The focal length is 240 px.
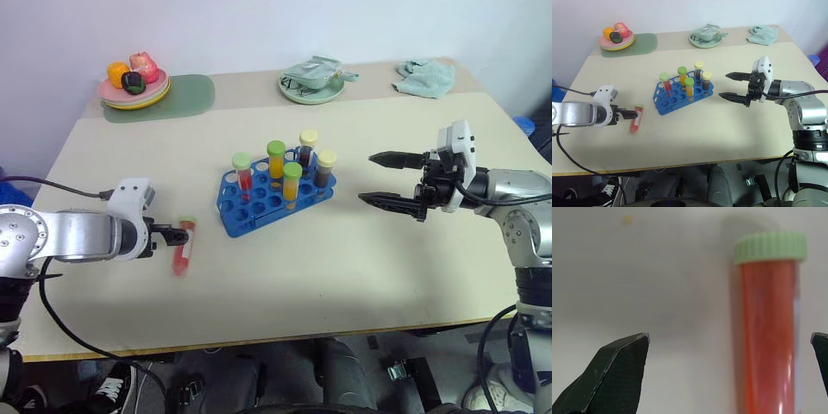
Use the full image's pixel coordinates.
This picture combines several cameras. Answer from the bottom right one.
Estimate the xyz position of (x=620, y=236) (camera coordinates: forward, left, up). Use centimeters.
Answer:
(12.8, 3.6, 3.9)

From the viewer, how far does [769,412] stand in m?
0.115

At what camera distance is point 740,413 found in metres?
0.131

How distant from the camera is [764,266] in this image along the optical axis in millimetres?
112

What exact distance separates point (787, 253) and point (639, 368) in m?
0.084

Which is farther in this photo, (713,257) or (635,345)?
(713,257)

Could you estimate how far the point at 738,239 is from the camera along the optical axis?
0.131 meters

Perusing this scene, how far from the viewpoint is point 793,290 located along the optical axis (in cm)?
11.6

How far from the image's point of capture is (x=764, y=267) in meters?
0.112

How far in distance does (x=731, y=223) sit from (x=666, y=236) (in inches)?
1.43

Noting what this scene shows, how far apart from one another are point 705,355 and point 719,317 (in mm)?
22

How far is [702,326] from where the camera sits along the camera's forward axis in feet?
0.423

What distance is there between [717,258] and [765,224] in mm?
34

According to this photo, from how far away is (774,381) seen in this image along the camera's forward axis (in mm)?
114

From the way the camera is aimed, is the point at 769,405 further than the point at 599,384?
Yes

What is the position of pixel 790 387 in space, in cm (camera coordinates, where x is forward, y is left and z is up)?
(11.6, -5.2, -4.0)

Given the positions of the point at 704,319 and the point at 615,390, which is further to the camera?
the point at 704,319
